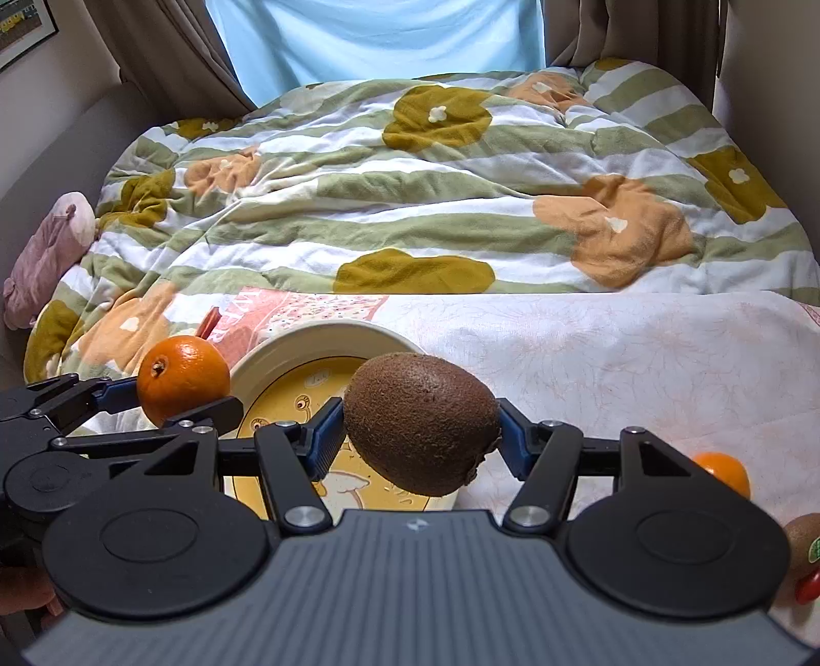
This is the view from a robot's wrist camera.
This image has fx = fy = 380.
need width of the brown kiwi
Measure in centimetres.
5.1
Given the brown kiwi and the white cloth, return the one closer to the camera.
brown kiwi
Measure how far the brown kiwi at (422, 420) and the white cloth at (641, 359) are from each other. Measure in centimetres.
22.4
